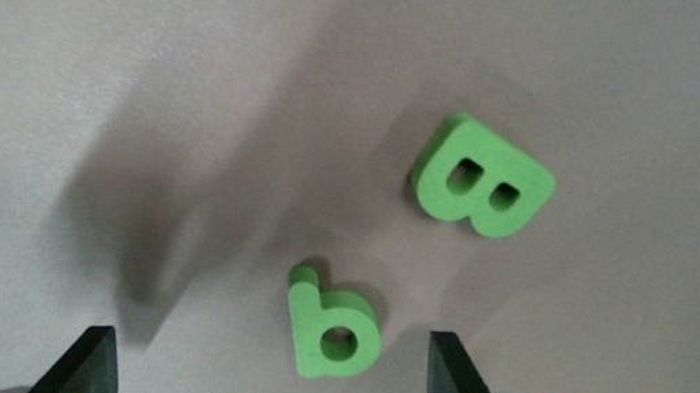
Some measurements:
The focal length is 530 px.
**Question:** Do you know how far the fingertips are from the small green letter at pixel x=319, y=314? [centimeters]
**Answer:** 3.1 cm

